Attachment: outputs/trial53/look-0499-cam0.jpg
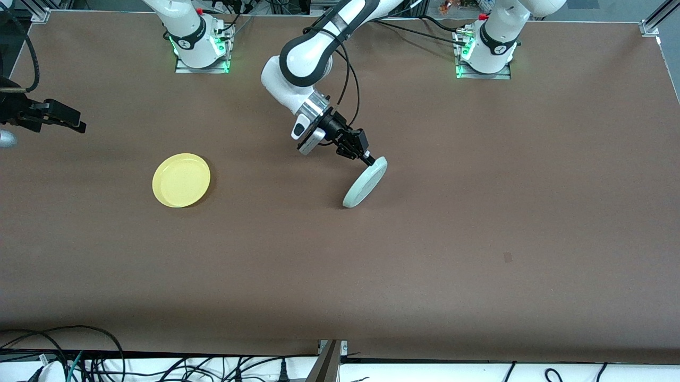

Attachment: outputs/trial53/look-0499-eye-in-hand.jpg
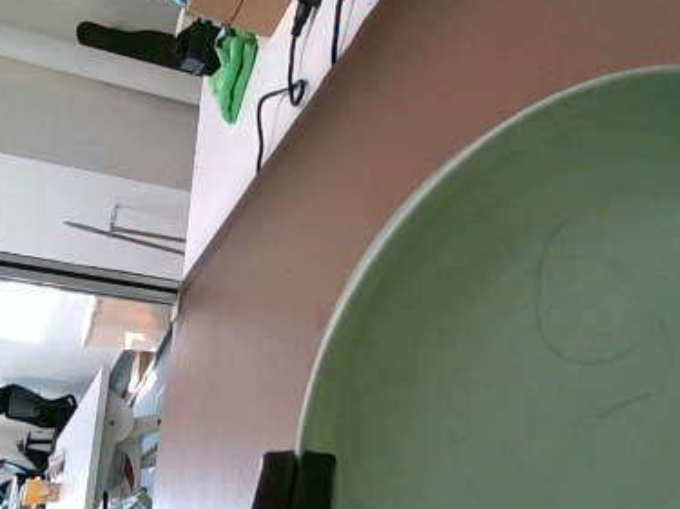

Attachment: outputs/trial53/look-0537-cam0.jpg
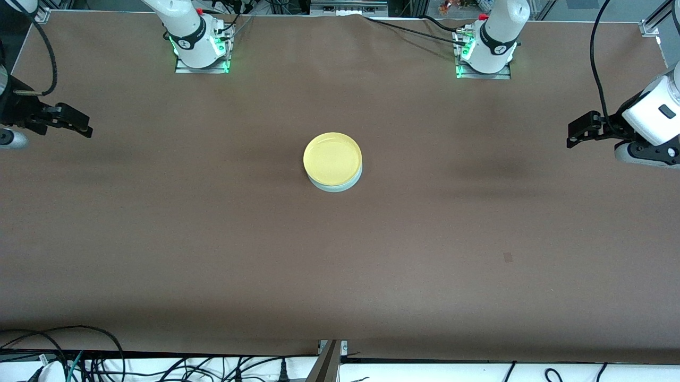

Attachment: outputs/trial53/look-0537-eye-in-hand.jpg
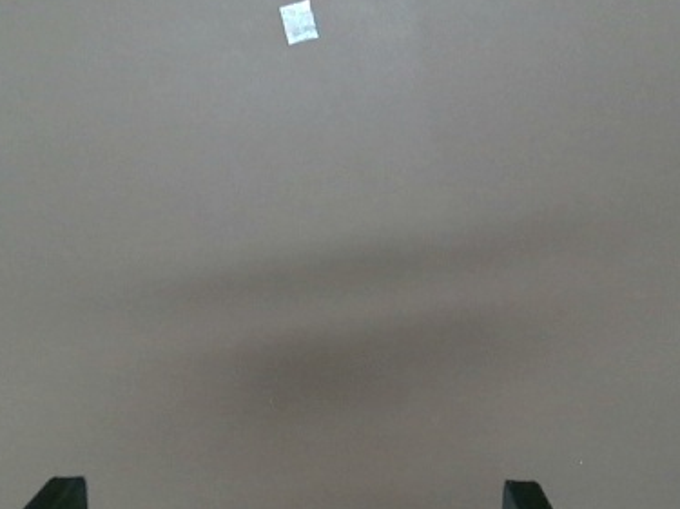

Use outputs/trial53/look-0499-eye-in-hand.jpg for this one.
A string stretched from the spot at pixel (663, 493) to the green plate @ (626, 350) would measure 5.1 cm.
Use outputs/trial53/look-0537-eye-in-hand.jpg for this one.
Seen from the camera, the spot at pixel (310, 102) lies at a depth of 55.5 cm.
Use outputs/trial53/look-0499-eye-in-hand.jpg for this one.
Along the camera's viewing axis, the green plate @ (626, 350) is 19.0 cm out.
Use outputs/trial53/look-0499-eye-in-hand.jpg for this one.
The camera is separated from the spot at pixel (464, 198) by 15.8 cm.
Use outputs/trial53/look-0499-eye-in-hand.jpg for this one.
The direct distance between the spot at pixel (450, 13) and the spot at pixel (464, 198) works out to 41.8 cm.
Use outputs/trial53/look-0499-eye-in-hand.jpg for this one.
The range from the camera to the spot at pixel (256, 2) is 99.0 cm.
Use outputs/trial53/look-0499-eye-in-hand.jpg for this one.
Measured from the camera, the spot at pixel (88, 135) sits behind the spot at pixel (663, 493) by 242.1 cm.
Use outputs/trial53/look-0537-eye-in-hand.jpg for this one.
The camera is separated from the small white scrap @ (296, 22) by 54.3 cm.
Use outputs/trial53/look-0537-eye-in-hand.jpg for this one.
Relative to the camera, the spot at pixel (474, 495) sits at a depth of 62.1 cm.
